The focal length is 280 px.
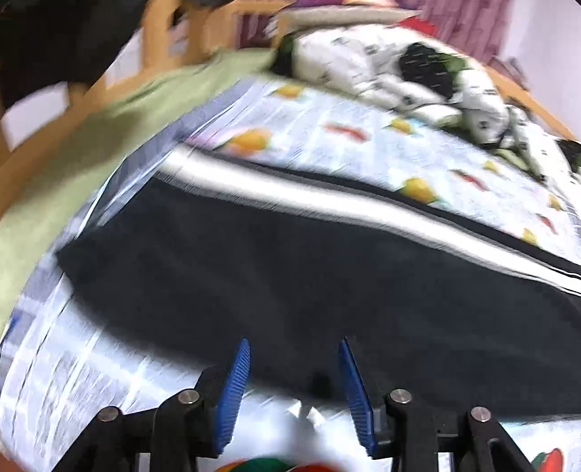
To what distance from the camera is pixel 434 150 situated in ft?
1.61

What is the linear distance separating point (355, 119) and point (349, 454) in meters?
0.53

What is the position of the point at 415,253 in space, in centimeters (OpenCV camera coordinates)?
(12.1, 1.5, 24.9)

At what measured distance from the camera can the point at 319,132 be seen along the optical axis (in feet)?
1.40

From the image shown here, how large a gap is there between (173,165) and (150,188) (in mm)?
55

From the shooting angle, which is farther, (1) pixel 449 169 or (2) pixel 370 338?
(1) pixel 449 169

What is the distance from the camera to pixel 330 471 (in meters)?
0.11

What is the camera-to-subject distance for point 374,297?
8.24 inches

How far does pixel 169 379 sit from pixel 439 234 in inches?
11.60

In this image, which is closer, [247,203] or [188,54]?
[247,203]

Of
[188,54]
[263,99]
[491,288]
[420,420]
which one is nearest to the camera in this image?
[420,420]

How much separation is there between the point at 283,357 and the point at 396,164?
34.6cm

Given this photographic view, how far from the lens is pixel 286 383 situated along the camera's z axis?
0.15 meters

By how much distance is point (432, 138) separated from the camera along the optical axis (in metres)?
0.53

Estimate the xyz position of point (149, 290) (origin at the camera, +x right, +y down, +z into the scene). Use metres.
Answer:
(-0.103, 0.037, 0.181)

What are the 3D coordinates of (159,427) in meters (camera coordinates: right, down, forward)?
(-0.036, 0.050, 0.054)

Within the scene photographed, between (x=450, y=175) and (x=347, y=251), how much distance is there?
1.040 ft

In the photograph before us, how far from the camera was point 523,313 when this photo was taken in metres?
0.22

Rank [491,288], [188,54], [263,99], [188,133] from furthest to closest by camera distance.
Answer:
[188,54] → [263,99] → [188,133] → [491,288]

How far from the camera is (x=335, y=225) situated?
258 mm

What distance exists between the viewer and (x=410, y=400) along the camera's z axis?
0.221ft

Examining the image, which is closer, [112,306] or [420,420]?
[420,420]

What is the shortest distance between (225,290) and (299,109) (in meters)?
0.41
